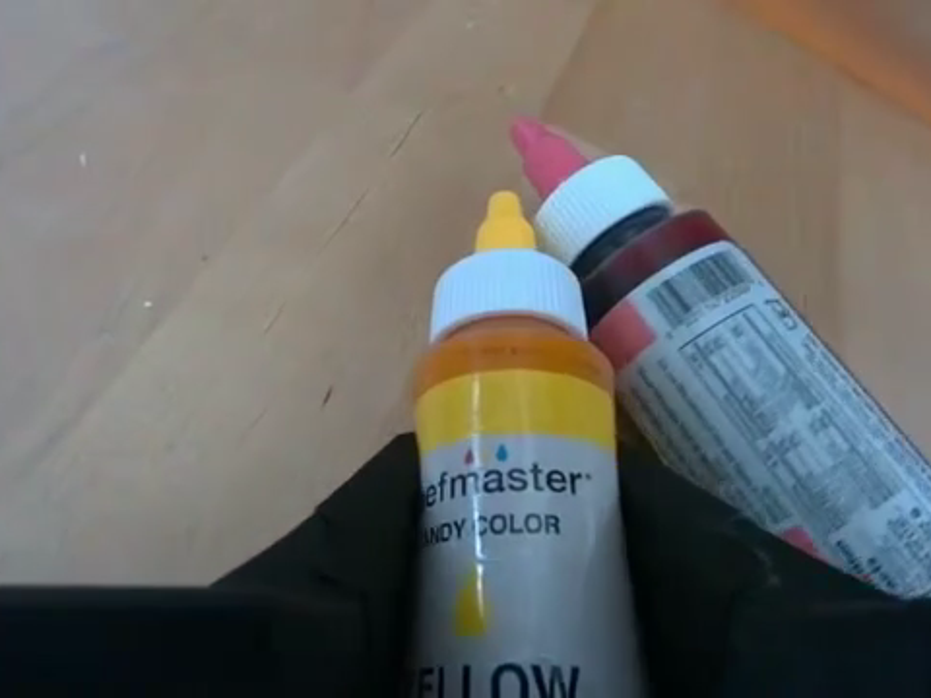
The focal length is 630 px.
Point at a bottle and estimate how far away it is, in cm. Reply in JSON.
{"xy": [524, 621], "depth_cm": 7.4}
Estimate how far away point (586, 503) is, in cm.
8.2
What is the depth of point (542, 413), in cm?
8.5
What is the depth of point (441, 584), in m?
0.08
